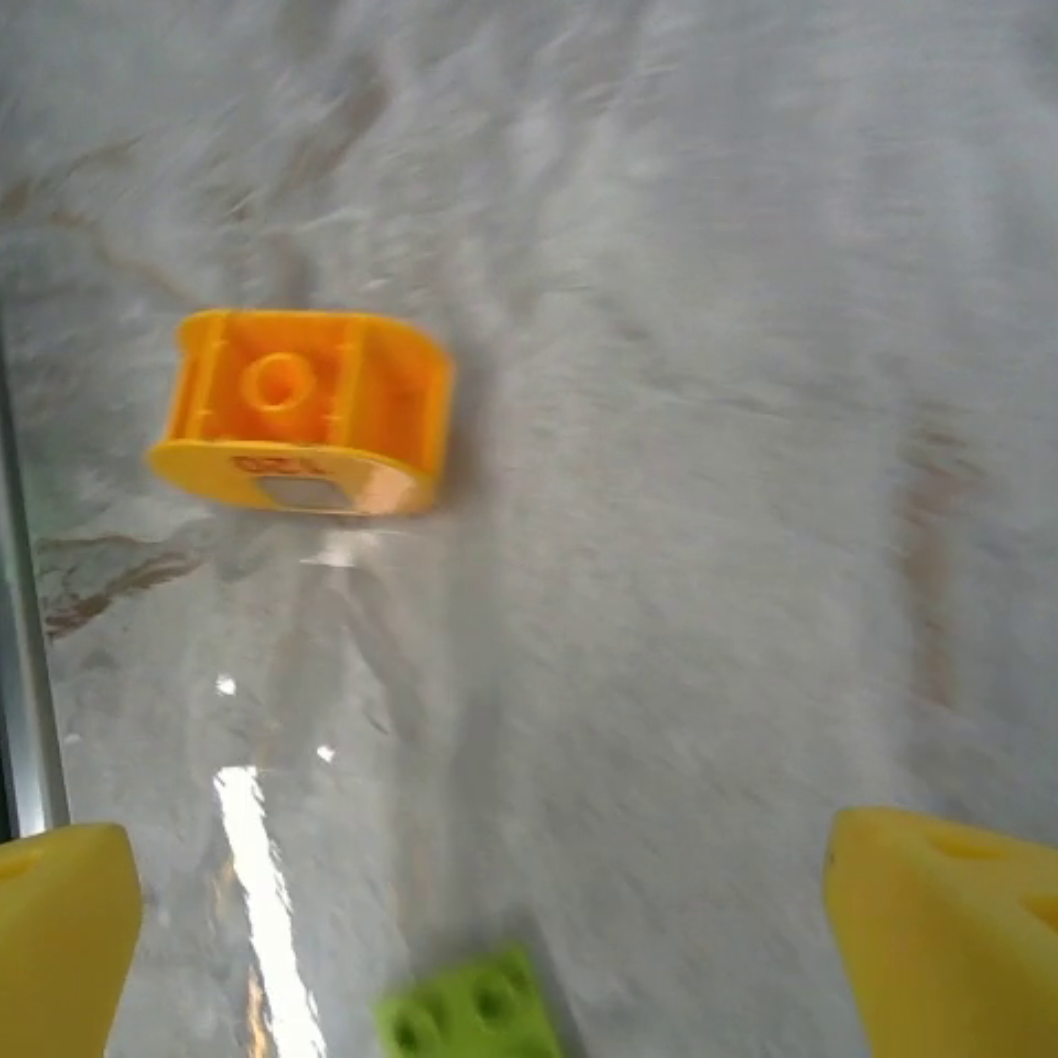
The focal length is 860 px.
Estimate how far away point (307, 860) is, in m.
0.184
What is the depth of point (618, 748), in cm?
18.4
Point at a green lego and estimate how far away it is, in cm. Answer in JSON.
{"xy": [477, 1019], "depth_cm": 16.0}
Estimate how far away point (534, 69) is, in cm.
24.7
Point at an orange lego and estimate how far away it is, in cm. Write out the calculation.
Position in the image: (303, 413)
Edge pixels: (173, 399), (448, 423)
Span in pixels = √((448 - 173)² + (423 - 399)²) = 276 px
True span ≈ 5.9 cm
Depth = focal length × true span / span in pixels = 860 × 5.9 / 276 = 18.4 cm
